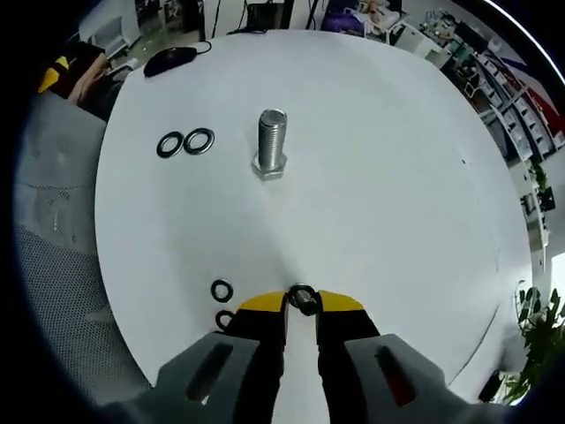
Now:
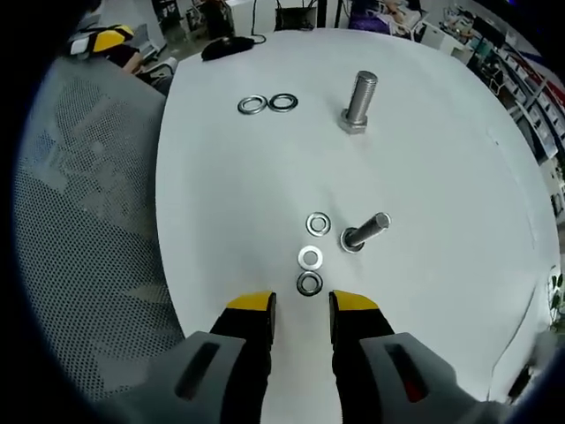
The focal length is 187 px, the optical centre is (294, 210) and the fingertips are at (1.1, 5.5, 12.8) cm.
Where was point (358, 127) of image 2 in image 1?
[273, 174]
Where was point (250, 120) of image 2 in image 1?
[165, 165]
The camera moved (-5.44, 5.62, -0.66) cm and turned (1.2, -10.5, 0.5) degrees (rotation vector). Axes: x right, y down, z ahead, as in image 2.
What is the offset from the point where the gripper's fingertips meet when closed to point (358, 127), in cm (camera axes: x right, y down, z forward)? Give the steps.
Match in image 1: (273, 174)
Lens distortion: too large to triangulate
Depth by eye ≈ 16.9 cm
Right of the camera ≈ 6.5 cm
Down from the camera ≈ -8.4 cm
From the fingertips = (right, down, depth) − fingertips = (6.5, -8.4, 16.9) − (1.1, 5.5, 12.8) = (5.4, -13.9, 4.1) cm
Would closing now pinch that exact spot? no
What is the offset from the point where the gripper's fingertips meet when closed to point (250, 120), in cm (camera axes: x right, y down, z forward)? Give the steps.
Match in image 1: (165, 165)
Lens distortion: significant, but it mostly cancels in the depth
Without the rotation = (165, 165) rotated by (-1.2, 10.5, -0.5) degrees = (210, 174)
Disparity in y = 174 − 120 = 54 px
Pixels from centre = 174 − 210 = -36 px
Depth = (focal length × move down − pixels from centre × move ahead) / disparity = (187 × 5.62 − (-36) × (-0.66)) / 54 = (1050.94 − 23.76) / 54 = 1027.18 / 54 = 19.0 cm
Right of the camera ≈ -5.1 cm
Down from the camera ≈ -10.1 cm
From the fingertips = (right, down, depth) − fingertips = (-5.1, -10.1, 19.0) − (1.1, 5.5, 12.8) = (-6.2, -15.6, 6.2) cm
Would closing now pinch that exact spot? no
